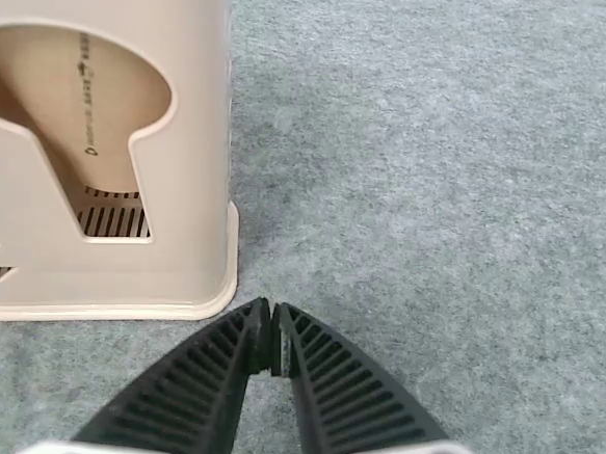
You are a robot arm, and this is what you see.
Which is closest to the camera between the point at (411, 285) and the point at (42, 9)?
Answer: point at (42, 9)
Which of these is closer to the viewer: the point at (109, 43) or the point at (547, 269)?
Answer: point at (109, 43)
Give the 3D distance separating the point at (411, 285) and the point at (61, 183). Use m. Leave out the unit.
Answer: 0.136
How much distance separates the camera from the point at (61, 183) (m)? Leave out the unit.
Answer: 0.134
Report the depth value at the point at (102, 290). Use m. Leave out the unit.
Answer: 0.163
Tell me the distance from the camera to the point at (86, 14). Use m. Leave out the unit.
Answer: 0.092
